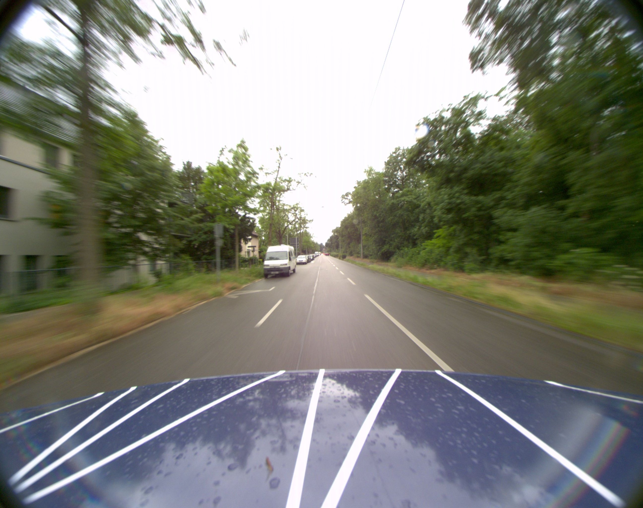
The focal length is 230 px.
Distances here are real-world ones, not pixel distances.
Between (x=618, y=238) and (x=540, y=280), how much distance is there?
11.1 ft

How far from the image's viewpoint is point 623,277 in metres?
8.61

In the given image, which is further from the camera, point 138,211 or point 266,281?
point 266,281

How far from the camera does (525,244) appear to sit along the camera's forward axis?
11.7 metres

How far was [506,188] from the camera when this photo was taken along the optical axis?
677 inches

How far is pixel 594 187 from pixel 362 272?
14248 mm

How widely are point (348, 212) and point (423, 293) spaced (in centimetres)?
7125

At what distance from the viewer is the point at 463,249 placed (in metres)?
18.7

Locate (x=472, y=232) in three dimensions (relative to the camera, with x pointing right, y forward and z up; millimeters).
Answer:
(11968, 18026, 1911)

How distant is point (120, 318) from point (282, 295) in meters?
5.32

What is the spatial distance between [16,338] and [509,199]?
2305 cm

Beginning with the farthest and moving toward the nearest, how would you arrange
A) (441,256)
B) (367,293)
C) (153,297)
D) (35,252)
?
(441,256), (35,252), (367,293), (153,297)

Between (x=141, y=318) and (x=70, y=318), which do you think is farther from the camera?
(x=141, y=318)

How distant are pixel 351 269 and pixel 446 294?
1574 centimetres

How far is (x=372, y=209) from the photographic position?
3900cm

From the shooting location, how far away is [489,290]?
737cm

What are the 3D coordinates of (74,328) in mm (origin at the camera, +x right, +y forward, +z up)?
(-4895, 4443, -1404)

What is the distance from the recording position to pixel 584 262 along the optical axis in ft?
30.5

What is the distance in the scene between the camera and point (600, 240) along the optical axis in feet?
35.4

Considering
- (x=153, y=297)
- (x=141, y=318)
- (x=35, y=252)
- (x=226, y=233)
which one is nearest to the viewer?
(x=141, y=318)

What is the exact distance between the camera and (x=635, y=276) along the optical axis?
8968mm

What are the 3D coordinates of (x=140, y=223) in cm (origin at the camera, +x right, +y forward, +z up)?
(-923, 1145, 168)

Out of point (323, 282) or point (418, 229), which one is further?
point (418, 229)
